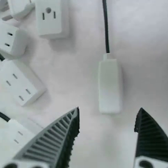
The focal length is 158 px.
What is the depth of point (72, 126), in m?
0.106
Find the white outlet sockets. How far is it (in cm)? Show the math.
Pixel: (48, 17)
Edge pixels: (36, 19), (68, 18)
Size in pixels = √((68 − 36)² + (19 − 18)²) = 32 px
Actual size ≈ 3.3 cm
Depth = focal length × actual size / size in pixels = 158 × 3.3 / 32 = 16.3 cm
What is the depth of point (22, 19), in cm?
18.5
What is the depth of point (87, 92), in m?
0.175
